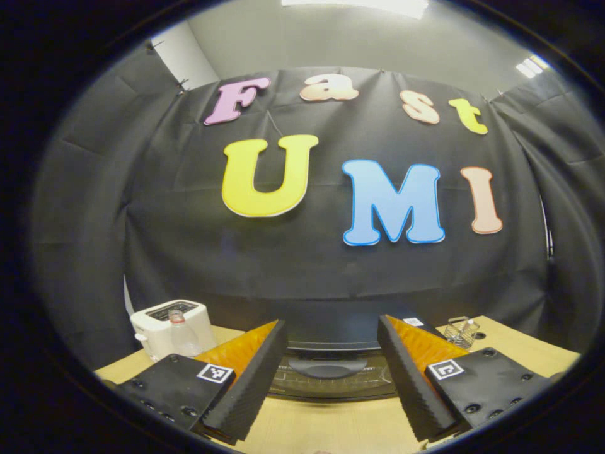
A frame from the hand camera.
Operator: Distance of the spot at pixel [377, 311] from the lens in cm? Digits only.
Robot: 39.2
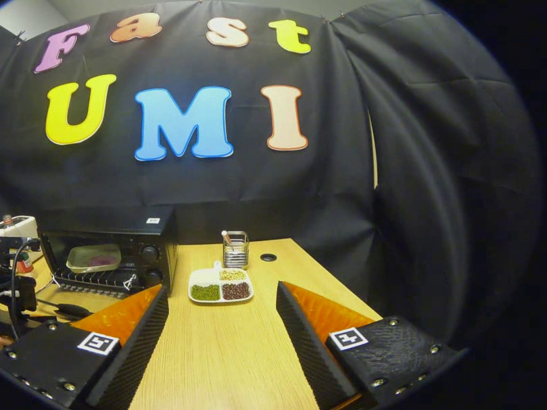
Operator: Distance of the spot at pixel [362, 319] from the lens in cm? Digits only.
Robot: 9.4
